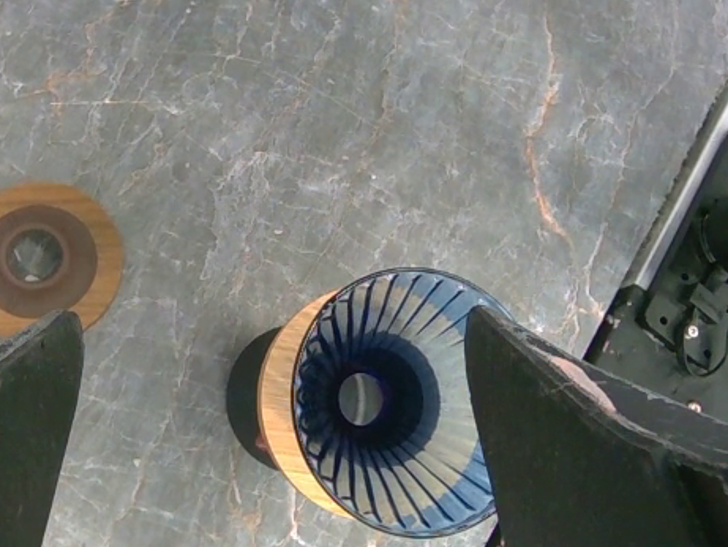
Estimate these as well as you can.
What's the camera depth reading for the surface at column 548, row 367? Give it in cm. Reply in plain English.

About 11.1cm.

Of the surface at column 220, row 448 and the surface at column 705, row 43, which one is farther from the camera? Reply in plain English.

My answer is the surface at column 705, row 43.

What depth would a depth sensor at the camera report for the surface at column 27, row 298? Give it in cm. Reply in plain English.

Around 38.2cm.

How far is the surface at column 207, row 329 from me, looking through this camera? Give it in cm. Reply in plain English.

42.6cm from the camera.

